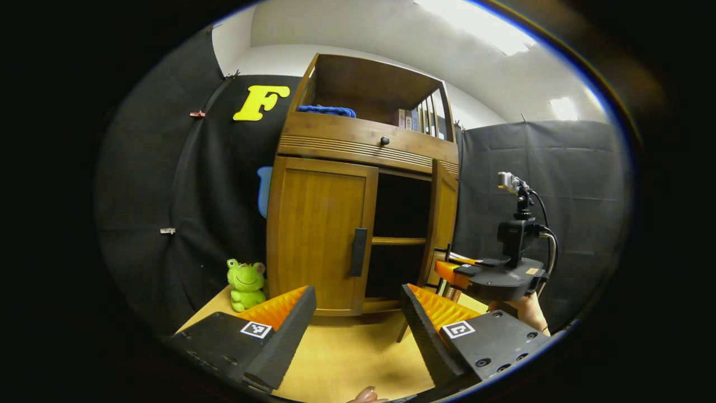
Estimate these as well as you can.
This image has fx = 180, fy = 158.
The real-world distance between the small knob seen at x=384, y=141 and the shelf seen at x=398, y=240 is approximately 338 mm.
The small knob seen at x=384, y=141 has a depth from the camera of 464 mm.
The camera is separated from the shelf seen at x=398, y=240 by 533 mm.
